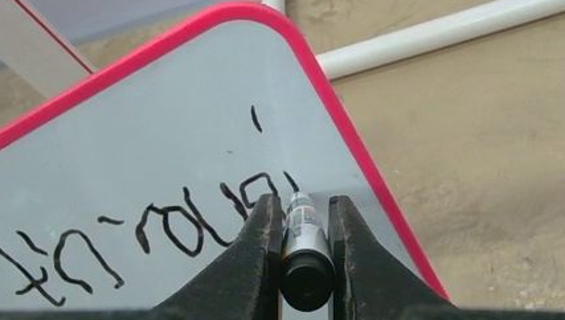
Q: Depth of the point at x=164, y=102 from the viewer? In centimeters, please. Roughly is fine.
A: around 21 cm
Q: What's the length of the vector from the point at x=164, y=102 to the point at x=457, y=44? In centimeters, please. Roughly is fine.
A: around 36 cm
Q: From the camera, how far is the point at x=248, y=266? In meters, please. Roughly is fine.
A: around 0.10 m
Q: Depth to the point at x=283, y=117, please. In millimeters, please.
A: around 212 mm
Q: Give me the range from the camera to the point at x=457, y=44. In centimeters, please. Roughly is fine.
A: around 50 cm
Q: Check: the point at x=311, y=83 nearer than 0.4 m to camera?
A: yes
